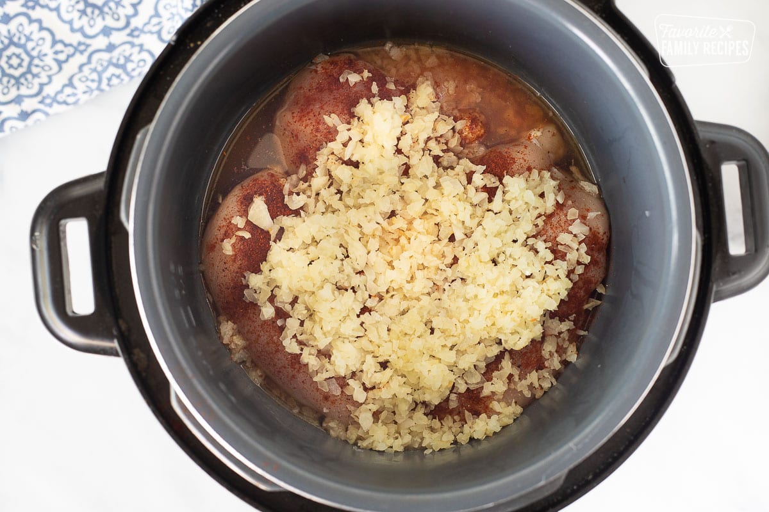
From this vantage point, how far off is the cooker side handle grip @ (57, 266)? 331 millimeters
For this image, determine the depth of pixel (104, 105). 418 millimeters
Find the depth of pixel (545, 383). 354 millimeters
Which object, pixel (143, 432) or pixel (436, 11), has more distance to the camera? pixel (143, 432)
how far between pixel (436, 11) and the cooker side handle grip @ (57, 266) 204 millimeters
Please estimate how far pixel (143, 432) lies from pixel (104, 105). 183 millimeters
